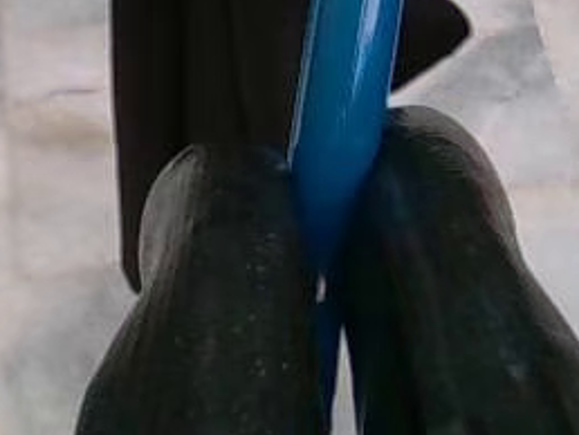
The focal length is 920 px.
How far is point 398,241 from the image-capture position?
77 millimetres

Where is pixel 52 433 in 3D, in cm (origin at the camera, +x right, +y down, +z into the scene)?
(-23.0, 21.0, 90.9)

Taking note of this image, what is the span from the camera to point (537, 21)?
104.6 cm

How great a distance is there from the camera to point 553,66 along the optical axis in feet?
3.37

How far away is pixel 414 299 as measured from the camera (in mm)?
70

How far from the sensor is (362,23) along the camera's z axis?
8.9 cm

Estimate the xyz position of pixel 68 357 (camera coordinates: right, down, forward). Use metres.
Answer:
(-0.221, 0.140, 0.930)

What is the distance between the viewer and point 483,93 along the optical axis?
1019 millimetres

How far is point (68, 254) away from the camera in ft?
3.16

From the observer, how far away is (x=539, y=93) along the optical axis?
1019 millimetres

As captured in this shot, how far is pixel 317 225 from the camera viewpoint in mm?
91

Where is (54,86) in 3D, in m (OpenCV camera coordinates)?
(-0.266, -0.150, 1.025)
